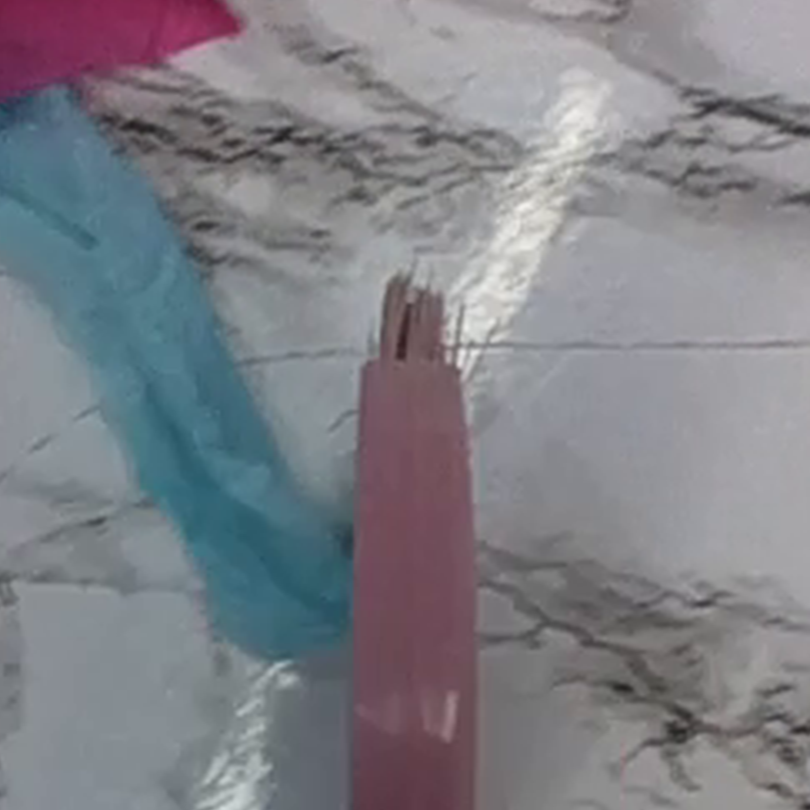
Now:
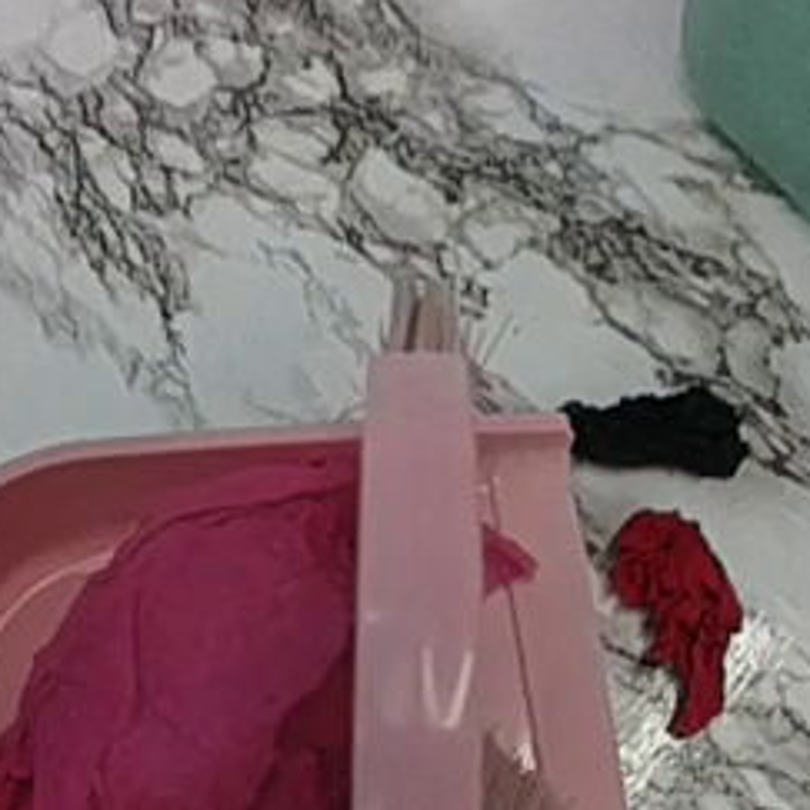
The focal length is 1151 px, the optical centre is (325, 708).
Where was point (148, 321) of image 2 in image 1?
out of view
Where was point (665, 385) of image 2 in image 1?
out of view
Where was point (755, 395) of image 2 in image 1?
out of view
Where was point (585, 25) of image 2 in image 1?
out of view
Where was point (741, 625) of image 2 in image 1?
out of view
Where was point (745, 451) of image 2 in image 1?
out of view
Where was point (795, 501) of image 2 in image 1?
out of view
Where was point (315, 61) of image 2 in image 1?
out of view
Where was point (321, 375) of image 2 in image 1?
out of view
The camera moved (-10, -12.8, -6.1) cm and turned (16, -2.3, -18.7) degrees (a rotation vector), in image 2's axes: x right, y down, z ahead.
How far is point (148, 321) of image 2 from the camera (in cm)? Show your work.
Same point in image 1: out of view, so can't triangulate
Depth by eye ≈ 33.1 cm
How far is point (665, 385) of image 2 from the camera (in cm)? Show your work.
Same point in image 1: out of view, so can't triangulate
Depth by eye ≈ 31.2 cm
